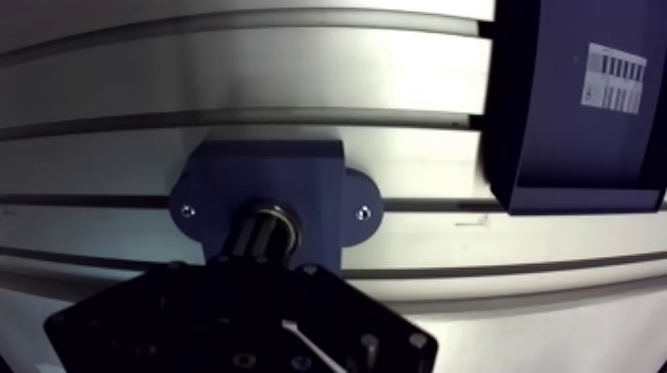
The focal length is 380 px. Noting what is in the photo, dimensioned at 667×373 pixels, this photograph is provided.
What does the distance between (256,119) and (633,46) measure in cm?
22.3

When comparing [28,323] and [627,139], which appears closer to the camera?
[627,139]

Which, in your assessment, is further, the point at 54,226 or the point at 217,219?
the point at 54,226

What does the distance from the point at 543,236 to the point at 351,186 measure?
0.136 m

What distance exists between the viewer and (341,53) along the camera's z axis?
17.3cm

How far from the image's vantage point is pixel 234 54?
172 mm

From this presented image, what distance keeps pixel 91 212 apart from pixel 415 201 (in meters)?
0.206

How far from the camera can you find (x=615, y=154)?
0.187 m

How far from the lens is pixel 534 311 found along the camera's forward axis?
0.240 meters

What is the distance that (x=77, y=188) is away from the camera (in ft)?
0.676

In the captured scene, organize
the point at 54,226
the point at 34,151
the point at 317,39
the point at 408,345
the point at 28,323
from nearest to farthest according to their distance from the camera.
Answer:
the point at 408,345 → the point at 317,39 → the point at 34,151 → the point at 54,226 → the point at 28,323

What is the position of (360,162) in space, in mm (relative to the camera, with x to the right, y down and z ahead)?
(16, -18, 199)

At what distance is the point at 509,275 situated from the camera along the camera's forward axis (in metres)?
0.239

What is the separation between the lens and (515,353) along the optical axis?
26.1cm

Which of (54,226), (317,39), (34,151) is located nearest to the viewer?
(317,39)

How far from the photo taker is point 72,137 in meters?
0.190

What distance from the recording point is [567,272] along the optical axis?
240 mm

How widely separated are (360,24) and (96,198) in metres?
0.193

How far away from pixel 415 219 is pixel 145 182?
0.159m

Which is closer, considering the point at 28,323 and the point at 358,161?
the point at 358,161

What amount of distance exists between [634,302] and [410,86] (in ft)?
0.908

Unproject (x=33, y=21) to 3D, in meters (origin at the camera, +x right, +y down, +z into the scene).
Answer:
(-0.173, -0.103, 0.154)

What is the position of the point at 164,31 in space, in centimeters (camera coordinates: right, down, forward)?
(-8.5, -8.5, 16.9)
